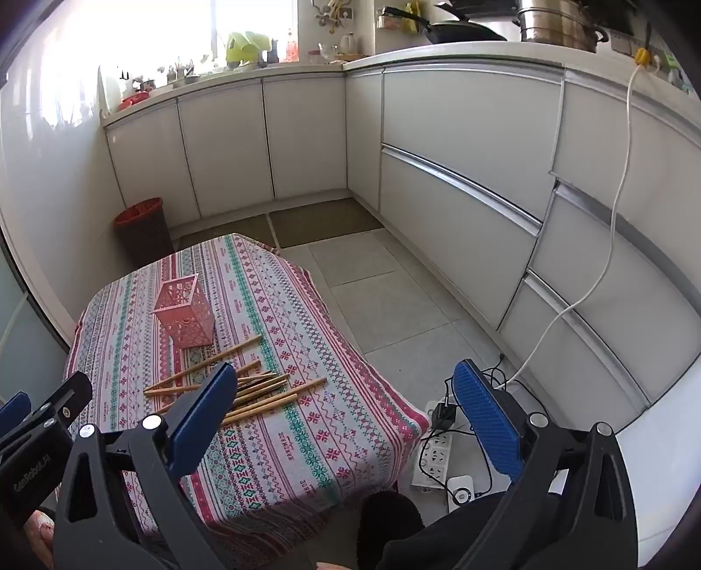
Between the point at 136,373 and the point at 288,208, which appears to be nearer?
the point at 136,373

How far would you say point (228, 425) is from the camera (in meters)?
0.319

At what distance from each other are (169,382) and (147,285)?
328mm

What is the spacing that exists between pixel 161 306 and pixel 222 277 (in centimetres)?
20.8

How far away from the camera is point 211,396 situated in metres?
0.084

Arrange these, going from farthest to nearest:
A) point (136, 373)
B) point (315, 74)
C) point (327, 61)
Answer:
point (327, 61) > point (315, 74) > point (136, 373)

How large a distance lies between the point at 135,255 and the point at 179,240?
30.9cm

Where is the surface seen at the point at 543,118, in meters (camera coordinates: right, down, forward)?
(0.380, -0.328, 0.332)

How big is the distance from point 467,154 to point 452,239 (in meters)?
0.261

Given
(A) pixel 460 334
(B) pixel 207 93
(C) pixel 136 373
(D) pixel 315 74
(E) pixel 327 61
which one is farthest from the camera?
(E) pixel 327 61

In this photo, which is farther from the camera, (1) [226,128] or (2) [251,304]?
(1) [226,128]

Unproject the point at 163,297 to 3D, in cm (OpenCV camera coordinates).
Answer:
(-31.1, 1.2, 38.6)

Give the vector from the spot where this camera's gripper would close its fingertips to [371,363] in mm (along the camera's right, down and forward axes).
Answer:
(67, 160, 579)

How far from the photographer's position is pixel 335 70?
991mm

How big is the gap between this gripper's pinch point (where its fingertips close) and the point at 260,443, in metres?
0.264

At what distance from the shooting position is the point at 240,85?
904 mm

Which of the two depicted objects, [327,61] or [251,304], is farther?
[327,61]

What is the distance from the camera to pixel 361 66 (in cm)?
83.9

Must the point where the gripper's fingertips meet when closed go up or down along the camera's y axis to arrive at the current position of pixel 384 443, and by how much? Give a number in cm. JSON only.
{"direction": "down", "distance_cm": 15.8}

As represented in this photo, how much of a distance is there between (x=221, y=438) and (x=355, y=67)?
1331 millimetres

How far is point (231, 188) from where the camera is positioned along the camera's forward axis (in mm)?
1223

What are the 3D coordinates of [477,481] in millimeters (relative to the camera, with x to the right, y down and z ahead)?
(292, 424, 433)

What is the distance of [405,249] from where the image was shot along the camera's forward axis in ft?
3.683

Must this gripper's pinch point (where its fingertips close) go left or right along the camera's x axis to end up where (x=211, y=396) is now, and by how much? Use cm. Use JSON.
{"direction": "left", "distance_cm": 5.0}

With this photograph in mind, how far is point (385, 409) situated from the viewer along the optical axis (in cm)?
34.1

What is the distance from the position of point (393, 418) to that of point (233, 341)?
28.9cm

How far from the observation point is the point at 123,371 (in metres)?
0.365
